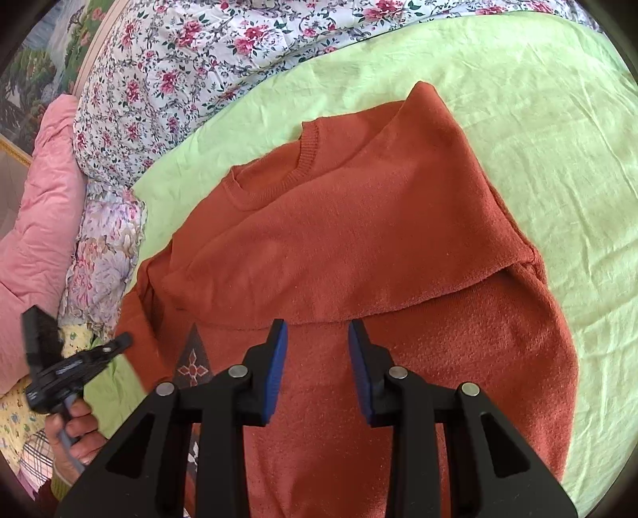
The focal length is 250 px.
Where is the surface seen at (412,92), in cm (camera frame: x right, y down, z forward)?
(9.7, -17.2, 19.0)

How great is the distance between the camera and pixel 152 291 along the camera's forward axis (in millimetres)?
363

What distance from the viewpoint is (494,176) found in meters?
0.150

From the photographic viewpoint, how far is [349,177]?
232mm

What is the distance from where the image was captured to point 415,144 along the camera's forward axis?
0.637 ft

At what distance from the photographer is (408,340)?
0.153 meters

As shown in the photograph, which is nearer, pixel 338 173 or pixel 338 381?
pixel 338 381

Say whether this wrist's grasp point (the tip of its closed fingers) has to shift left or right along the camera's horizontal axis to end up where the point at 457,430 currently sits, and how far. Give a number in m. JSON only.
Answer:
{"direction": "right", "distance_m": 0.043}

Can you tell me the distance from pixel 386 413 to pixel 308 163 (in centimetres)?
27.1

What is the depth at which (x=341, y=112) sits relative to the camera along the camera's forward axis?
10.72 inches

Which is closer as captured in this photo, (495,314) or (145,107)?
(495,314)

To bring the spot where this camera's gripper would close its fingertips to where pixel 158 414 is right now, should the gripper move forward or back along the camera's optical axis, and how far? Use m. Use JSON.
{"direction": "back", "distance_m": 0.077}

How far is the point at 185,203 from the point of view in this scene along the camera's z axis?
425 mm

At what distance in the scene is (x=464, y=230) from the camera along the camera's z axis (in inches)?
5.53

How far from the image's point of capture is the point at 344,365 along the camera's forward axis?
0.179 metres

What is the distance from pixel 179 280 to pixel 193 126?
295mm

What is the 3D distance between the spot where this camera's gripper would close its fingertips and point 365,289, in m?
0.074

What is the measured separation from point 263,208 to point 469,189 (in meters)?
0.208

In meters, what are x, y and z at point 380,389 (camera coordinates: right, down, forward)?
(0.021, 0.043, 0.073)

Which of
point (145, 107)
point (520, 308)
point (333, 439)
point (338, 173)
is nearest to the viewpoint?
point (520, 308)

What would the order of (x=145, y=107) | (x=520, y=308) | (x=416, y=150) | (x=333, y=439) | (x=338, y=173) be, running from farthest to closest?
(x=145, y=107), (x=338, y=173), (x=416, y=150), (x=333, y=439), (x=520, y=308)

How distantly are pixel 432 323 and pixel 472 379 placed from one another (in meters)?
0.047

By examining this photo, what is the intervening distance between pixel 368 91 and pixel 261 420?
333mm

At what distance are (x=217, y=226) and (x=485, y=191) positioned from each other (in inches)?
12.79

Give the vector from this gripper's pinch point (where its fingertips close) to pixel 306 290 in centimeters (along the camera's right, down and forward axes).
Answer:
(-1.1, -1.2, 9.2)

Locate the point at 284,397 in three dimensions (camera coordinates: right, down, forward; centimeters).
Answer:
(-2.8, 11.9, 19.3)

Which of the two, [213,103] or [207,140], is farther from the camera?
[207,140]
